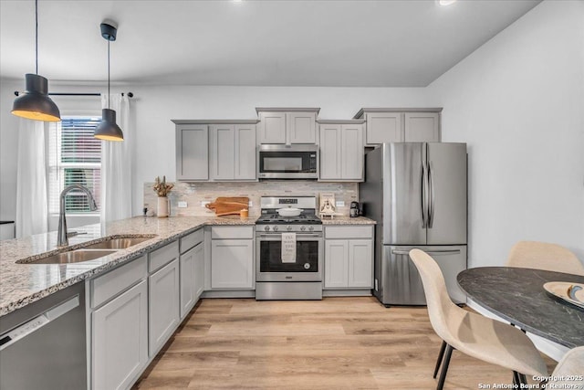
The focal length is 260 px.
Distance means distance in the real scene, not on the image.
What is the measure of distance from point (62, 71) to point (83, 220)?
6.37 feet

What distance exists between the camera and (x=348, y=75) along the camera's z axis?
337cm

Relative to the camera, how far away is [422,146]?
2.80m

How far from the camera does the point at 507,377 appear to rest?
1.82m

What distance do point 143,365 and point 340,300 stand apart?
206 centimetres

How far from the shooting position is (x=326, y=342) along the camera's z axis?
221cm

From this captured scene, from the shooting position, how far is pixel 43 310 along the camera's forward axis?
1030 millimetres

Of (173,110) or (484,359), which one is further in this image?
(173,110)

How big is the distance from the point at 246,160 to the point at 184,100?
1.33m

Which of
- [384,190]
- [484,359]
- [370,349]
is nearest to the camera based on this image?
[484,359]

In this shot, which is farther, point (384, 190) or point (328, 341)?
point (384, 190)

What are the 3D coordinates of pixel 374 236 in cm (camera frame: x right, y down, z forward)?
(99, 49, 313)

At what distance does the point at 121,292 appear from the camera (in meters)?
1.50

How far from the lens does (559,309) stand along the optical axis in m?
1.10

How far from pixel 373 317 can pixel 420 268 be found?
1.40 m

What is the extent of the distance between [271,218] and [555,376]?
2.70 meters

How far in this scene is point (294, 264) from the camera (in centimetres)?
307

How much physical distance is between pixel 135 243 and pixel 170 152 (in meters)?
1.87

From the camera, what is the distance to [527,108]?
2.21m

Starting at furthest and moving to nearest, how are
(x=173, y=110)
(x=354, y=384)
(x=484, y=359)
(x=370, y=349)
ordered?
1. (x=173, y=110)
2. (x=370, y=349)
3. (x=354, y=384)
4. (x=484, y=359)

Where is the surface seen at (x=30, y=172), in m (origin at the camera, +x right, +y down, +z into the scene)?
(-3.43, -0.30, 3.41)

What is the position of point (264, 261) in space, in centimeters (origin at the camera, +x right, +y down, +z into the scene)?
(-33, 79, 308)

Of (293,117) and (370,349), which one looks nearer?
(370,349)
